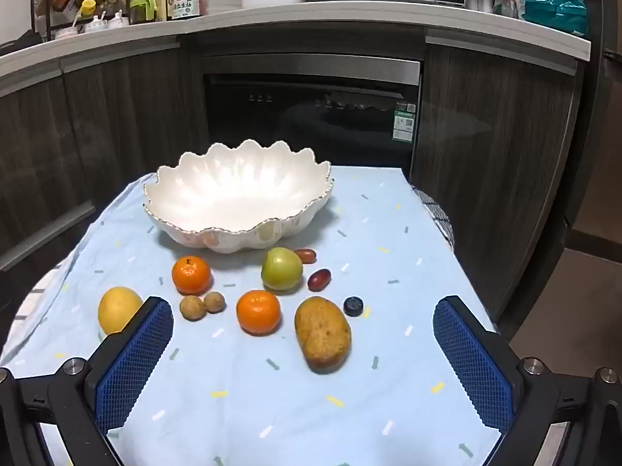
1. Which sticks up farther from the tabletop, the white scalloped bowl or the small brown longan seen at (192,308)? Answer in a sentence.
The white scalloped bowl is taller.
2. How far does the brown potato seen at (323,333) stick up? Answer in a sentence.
Its top is 3.1 centimetres up.
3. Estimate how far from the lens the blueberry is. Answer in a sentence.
It's roughly 31.3 centimetres from the lens.
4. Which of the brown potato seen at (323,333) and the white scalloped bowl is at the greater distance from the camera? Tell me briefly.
Looks like the white scalloped bowl.
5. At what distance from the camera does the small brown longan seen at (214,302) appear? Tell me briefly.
Approximately 31.7 centimetres.
